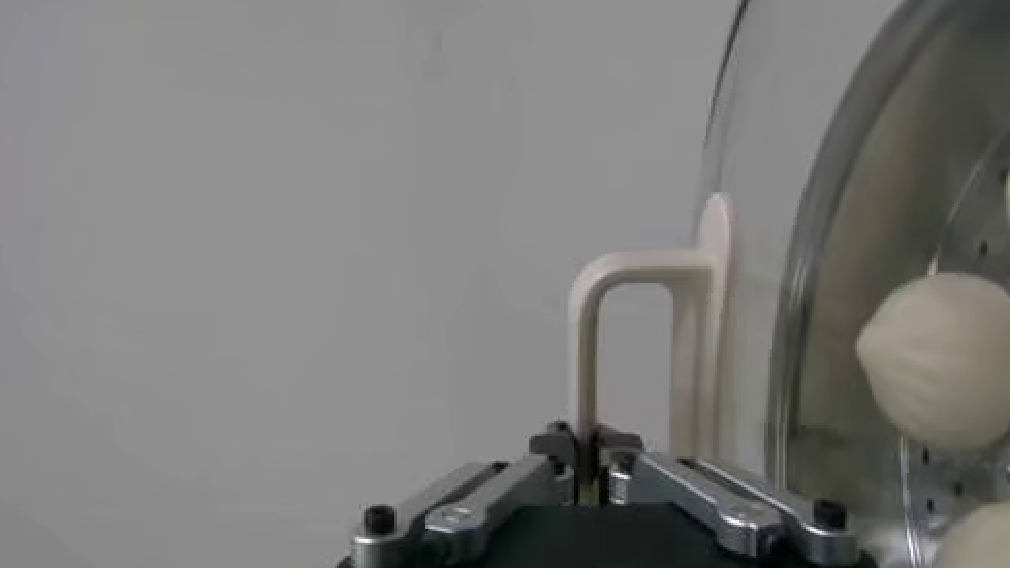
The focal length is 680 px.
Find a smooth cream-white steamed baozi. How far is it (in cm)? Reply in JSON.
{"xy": [947, 358], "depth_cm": 28.0}
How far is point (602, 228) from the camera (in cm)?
55.6
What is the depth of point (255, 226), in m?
0.548
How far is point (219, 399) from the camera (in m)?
0.569
